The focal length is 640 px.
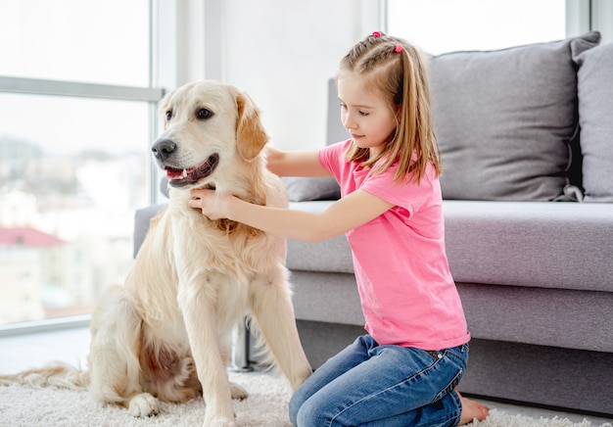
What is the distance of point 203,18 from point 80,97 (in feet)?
2.71

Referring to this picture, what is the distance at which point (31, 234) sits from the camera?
3418 millimetres

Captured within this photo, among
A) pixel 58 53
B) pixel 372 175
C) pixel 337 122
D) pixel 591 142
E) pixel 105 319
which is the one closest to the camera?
pixel 372 175

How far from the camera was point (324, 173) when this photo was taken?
6.31 feet

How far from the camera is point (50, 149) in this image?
348cm

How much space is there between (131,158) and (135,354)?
86.7 inches

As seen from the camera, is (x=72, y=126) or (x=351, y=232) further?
(x=72, y=126)

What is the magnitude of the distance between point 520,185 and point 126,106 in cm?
234

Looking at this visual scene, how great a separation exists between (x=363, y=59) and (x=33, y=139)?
2.44 metres

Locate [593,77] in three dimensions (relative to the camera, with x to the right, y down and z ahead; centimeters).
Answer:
(105, -50, 234)

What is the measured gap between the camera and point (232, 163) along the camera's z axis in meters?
1.68

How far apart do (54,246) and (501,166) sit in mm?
2403

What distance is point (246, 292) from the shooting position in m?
1.72

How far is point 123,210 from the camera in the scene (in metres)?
3.84

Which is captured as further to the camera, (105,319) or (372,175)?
(105,319)

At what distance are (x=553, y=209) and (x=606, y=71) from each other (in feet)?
2.34

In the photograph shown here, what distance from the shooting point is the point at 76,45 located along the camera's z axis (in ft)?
11.8

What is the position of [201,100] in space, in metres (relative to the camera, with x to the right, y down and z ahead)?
(-0.27, -0.29, 1.64)

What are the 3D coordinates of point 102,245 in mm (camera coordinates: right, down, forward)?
(-1196, 186, 3758)

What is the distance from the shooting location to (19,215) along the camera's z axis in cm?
337

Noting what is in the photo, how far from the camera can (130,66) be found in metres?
3.87

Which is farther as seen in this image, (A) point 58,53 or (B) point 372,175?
(A) point 58,53

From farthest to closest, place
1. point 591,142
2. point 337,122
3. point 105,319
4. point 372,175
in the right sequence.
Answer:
point 337,122
point 591,142
point 105,319
point 372,175
